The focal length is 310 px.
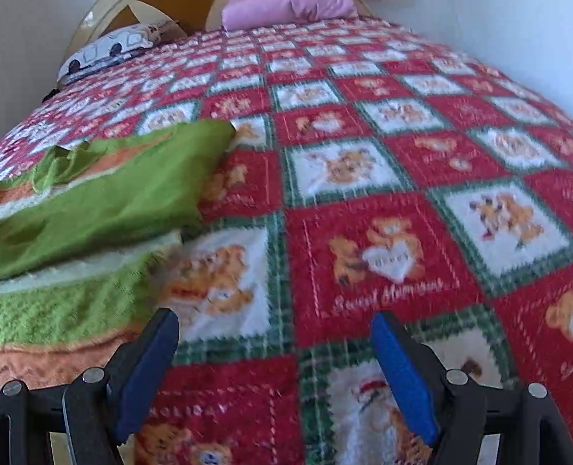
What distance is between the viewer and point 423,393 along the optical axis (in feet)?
0.219

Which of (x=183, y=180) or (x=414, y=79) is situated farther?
(x=414, y=79)

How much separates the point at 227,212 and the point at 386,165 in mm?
125

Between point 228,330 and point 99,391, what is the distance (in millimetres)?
75

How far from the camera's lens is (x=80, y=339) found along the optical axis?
12.3 centimetres

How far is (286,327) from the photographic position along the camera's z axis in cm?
13.0

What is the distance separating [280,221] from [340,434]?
0.405 ft

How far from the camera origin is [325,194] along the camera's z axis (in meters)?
0.202

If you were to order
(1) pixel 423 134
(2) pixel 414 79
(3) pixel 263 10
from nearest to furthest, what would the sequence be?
(1) pixel 423 134
(2) pixel 414 79
(3) pixel 263 10

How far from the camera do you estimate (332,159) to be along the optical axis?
23.9 cm

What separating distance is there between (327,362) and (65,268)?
176 millimetres

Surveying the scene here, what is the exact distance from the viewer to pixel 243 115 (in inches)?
13.44

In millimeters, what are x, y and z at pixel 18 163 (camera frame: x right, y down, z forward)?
(-487, -126, 392)

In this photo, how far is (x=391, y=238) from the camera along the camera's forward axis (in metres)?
0.162

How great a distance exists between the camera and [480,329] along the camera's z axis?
0.367 feet

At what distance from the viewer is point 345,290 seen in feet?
0.462

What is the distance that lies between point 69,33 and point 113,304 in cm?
204.3

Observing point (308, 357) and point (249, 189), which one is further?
point (249, 189)

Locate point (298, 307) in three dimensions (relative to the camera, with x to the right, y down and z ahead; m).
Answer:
(0.005, 0.034, 0.137)

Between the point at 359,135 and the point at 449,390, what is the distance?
0.811 feet

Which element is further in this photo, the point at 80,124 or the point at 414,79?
the point at 80,124

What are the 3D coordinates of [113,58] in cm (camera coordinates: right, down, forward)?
(-79.2, -81.3, 109.8)

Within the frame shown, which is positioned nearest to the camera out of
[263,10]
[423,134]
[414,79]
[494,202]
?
[494,202]
